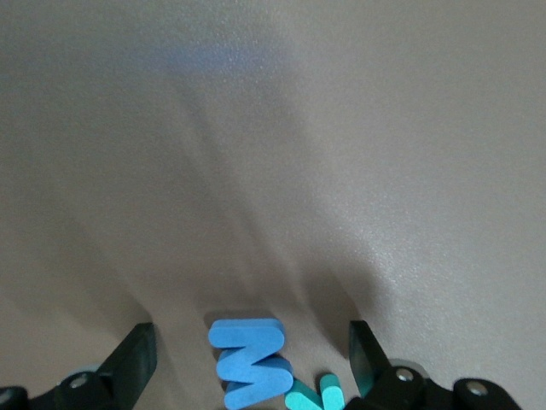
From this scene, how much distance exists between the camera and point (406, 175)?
0.454 feet

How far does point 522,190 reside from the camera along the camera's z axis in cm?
13.9

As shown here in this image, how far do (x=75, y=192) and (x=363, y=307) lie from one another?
0.133m

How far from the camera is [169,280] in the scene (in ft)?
0.470

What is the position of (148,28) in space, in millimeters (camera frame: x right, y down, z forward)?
(-51, -72, 133)

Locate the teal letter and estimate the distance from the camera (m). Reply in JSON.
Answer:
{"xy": [316, 395], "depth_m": 0.148}

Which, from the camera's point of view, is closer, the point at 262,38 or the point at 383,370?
the point at 383,370

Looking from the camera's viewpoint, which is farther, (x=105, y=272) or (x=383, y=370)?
(x=105, y=272)

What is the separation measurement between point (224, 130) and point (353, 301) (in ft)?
0.302

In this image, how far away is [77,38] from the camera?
5.24 inches

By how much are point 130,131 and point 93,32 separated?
0.138 ft

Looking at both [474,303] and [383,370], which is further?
[474,303]

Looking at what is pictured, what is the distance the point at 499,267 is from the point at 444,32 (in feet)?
0.334

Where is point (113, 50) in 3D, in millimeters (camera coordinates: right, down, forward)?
(-66, -63, 134)

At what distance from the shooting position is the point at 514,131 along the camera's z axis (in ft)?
0.448

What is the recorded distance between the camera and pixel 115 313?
14.5 centimetres

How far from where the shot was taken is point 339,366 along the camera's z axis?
14.7cm

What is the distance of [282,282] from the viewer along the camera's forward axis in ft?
0.470
